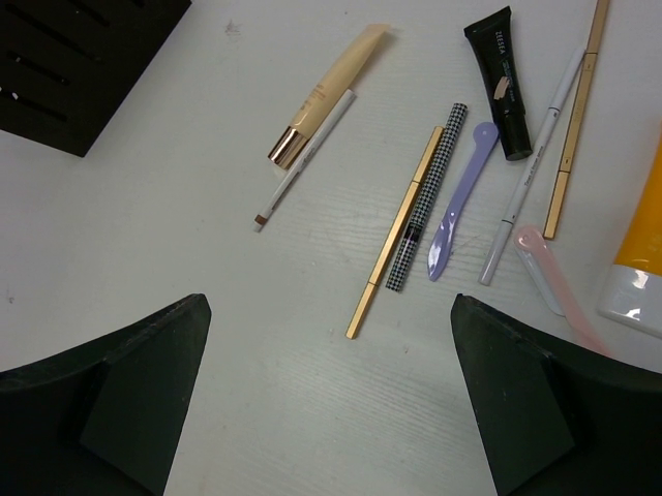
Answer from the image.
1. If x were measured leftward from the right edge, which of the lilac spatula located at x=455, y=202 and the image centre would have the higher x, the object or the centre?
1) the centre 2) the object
1) the centre
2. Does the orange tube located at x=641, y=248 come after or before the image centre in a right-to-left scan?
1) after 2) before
2) before
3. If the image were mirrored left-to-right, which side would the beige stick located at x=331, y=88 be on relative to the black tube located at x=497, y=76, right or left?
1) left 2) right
2) right
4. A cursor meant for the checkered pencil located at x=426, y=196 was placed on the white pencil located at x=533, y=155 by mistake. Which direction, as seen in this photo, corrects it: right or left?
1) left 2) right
1) left
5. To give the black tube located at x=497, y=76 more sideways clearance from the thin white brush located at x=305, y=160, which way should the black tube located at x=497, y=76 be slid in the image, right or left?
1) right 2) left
1) right
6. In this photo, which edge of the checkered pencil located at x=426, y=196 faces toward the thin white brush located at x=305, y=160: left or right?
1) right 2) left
2) left
